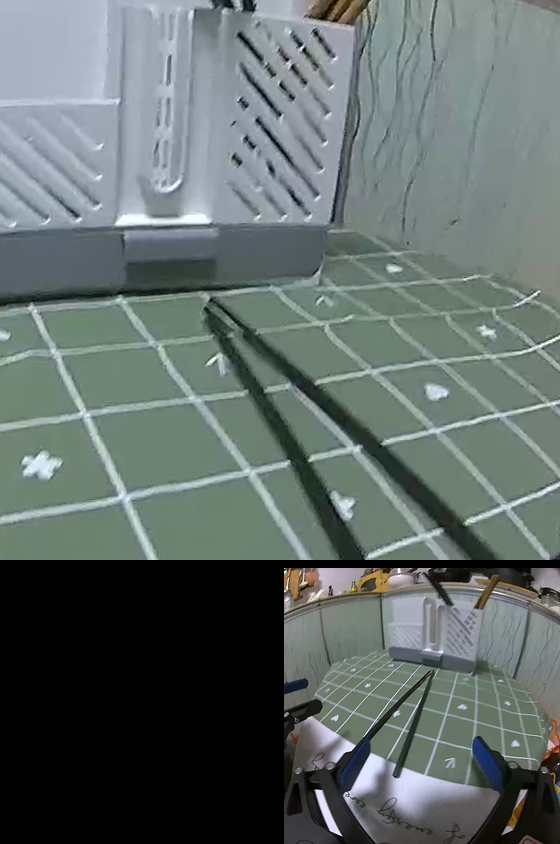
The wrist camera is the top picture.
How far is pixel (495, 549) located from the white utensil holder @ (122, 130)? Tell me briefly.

It comes to 26.1 cm.

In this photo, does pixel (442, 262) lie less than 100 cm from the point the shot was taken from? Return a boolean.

True

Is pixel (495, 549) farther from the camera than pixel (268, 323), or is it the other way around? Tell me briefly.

Pixel (268, 323) is further.

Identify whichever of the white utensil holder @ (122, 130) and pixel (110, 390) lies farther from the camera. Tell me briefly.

I'd go with the white utensil holder @ (122, 130).

